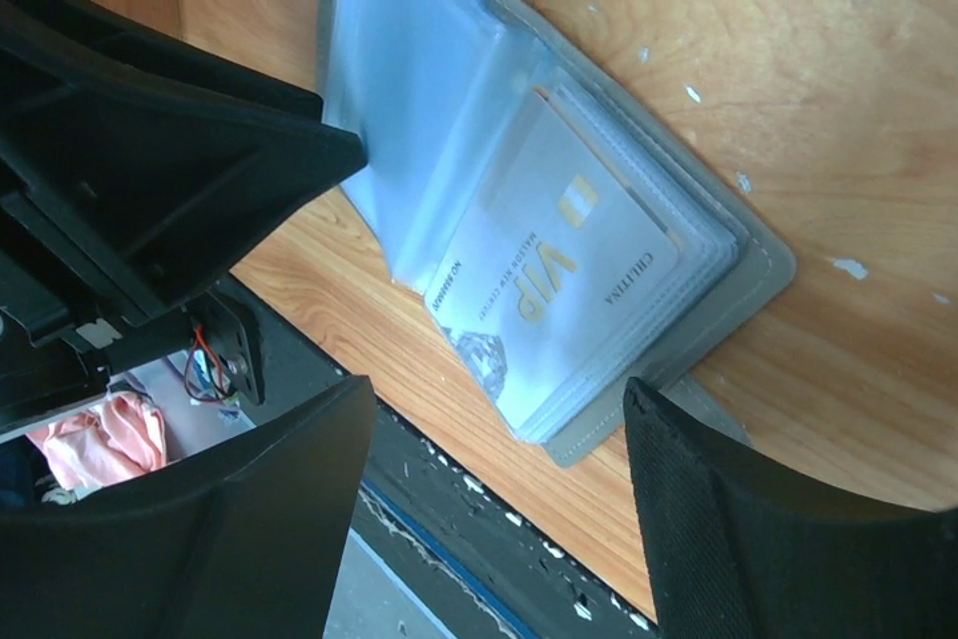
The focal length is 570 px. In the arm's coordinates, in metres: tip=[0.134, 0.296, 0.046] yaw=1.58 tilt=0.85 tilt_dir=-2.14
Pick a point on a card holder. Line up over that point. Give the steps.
Card holder: at (588, 260)
Going straight down, the gripper lands at: (540, 365)
Offset right in the picture: about 0.015 m
Offset up in the picture: about 0.035 m
Picture right, in the arm's axes = (cos(yaw), sin(yaw)) = (cos(1.58), sin(1.58)) = (-0.009, 1.000)
Picture up, in the arm's axes = (-sin(yaw), cos(yaw)) = (-1.000, -0.009)
Move = offset right * picture right + offset up * picture up = 0.015 * (-0.009, 1.000) + 0.035 * (-1.000, -0.009) = (-0.035, 0.015) m
New position = tip + move = (0.134, 0.296) + (-0.035, 0.015) = (0.099, 0.311) m
Distance to move = sqrt((-0.035)^2 + 0.015^2) = 0.038 m
Lined up already (within 0.02 m)? 0.038 >= 0.02, so no
